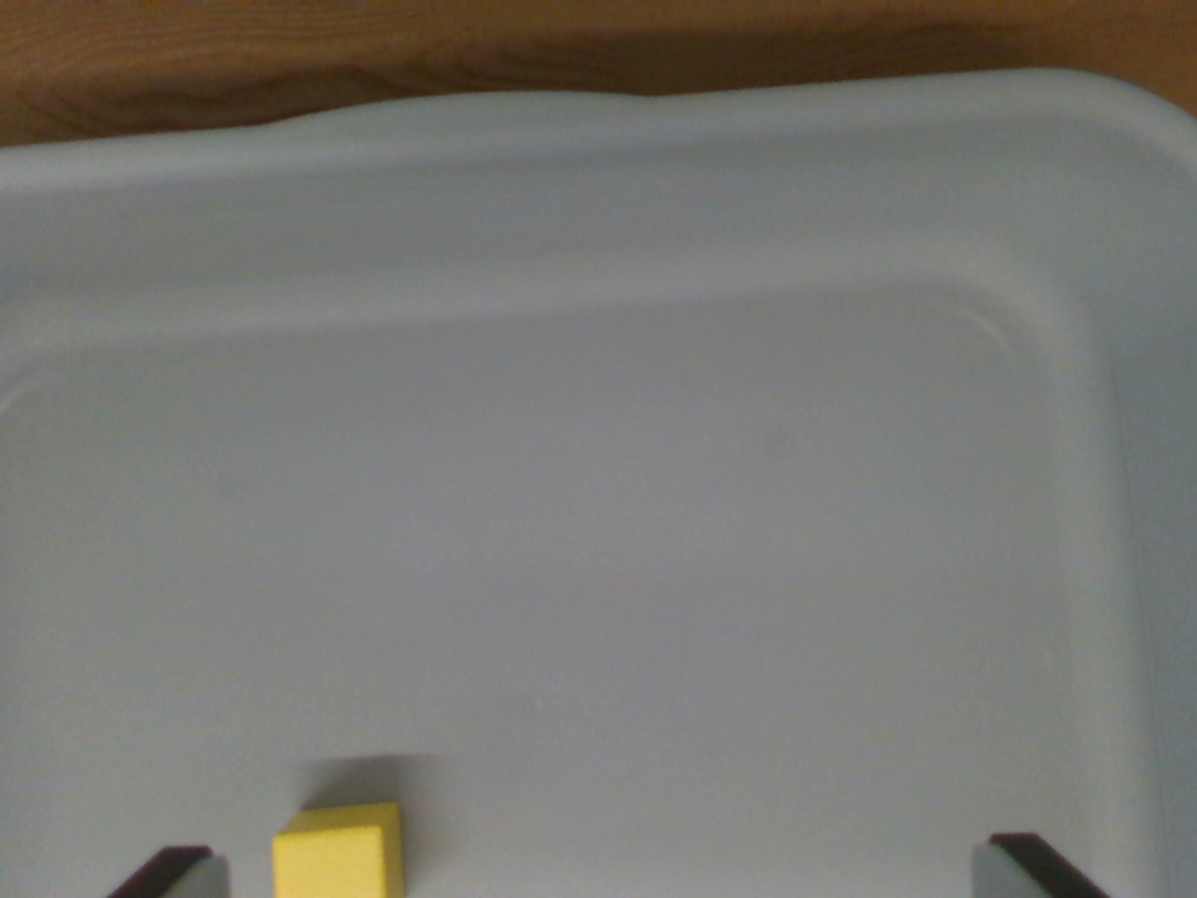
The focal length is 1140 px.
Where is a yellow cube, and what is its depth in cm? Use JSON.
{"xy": [339, 854], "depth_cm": 46.1}
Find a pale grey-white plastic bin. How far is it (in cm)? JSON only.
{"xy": [618, 169], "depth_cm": 45.8}
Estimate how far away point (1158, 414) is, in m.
0.50
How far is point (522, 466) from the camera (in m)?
0.52
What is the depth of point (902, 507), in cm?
51.8
